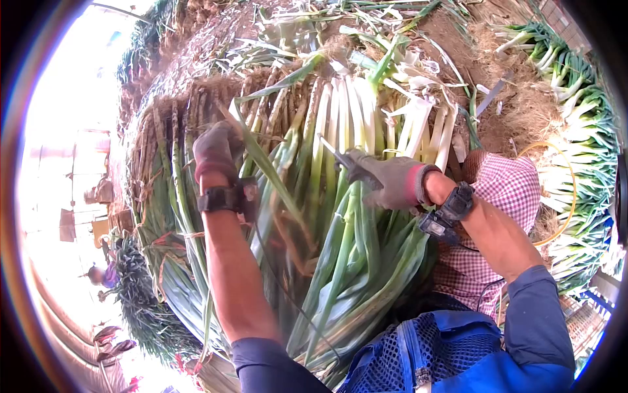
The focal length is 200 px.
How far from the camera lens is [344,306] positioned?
331 millimetres

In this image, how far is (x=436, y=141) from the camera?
0.412m

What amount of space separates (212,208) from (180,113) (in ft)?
1.852

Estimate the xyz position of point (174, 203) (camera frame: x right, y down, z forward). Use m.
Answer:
(-0.409, 0.011, 0.421)

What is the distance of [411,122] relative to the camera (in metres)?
0.410

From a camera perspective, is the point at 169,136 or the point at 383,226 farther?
the point at 169,136

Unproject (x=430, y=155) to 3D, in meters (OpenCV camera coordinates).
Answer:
(0.243, -0.103, 0.419)

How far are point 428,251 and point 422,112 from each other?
12.49 inches

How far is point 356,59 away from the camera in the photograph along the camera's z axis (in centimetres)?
46.3

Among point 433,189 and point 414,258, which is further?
point 414,258

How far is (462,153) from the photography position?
0.623m

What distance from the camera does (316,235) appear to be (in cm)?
47.1

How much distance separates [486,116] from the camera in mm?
590

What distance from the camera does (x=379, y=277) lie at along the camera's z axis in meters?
0.335

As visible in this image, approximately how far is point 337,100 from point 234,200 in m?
0.389

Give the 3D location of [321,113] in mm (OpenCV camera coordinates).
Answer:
(-15, -227, 499)

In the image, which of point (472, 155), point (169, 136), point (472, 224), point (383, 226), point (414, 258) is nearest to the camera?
point (472, 224)

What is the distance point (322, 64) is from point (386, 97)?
0.239m

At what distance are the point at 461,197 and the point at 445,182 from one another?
0.032m

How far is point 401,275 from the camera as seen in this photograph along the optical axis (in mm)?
301

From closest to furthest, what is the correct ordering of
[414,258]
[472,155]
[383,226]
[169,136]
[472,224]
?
[472,224] < [414,258] < [383,226] < [472,155] < [169,136]

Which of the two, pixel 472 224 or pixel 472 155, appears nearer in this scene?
pixel 472 224

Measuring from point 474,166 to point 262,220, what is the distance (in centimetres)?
54.7
